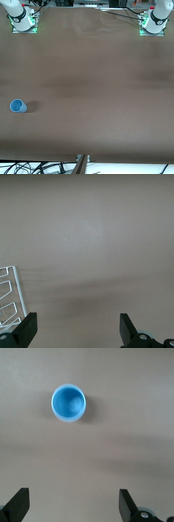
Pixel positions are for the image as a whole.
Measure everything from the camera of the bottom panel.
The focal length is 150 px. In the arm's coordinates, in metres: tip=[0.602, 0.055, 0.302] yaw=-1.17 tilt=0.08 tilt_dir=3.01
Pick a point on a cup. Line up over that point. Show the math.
Cup: at (68, 403)
Where the gripper would land: (85, 437)
Offset right in the picture ≈ -0.046 m
Offset up in the picture ≈ 0.102 m
Picture right, in the arm's axes = (cos(yaw), sin(yaw)) = (cos(-1.17), sin(-1.17)) = (0.390, -0.921)
Picture up, in the arm's axes = (-sin(yaw), cos(yaw)) = (0.921, 0.390)
Move = offset right · picture right + offset up · picture up = -0.046 · (0.390, -0.921) + 0.102 · (0.921, 0.390) = (0.076, 0.082) m
Goal = tip + move = (0.602, 0.055) + (0.076, 0.082) = (0.678, 0.137) m
Length of the move = √(0.076² + 0.082²) = 0.112 m
Already lined up (within 0.02 m)? 0.112 ≥ 0.02, so no
